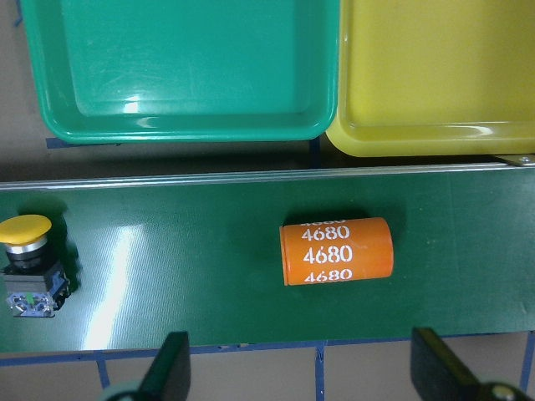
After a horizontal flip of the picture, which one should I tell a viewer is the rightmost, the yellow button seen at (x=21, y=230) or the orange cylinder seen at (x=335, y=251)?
the yellow button
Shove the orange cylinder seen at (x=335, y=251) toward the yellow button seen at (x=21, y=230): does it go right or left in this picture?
left
